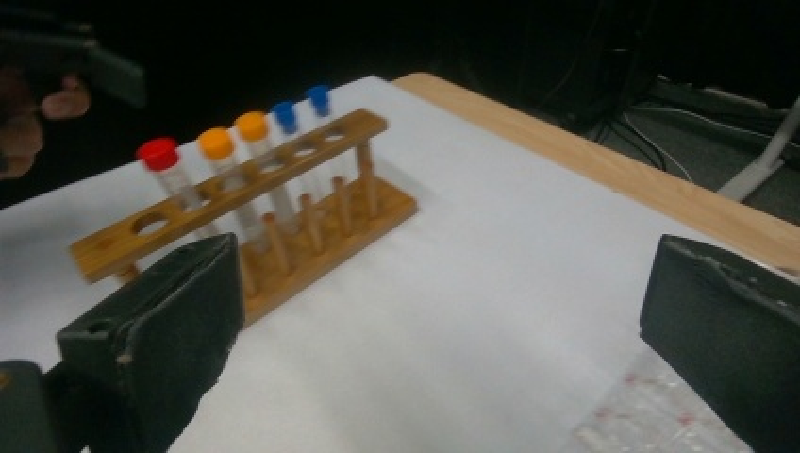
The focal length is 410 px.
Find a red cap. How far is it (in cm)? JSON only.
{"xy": [157, 153], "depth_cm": 23.8}
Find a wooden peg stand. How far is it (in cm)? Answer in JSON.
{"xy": [342, 221], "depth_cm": 33.7}
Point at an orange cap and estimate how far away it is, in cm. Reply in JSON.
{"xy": [216, 142], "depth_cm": 25.8}
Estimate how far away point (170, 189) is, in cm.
25.6
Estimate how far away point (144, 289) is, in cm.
6.4
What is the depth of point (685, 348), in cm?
7.5
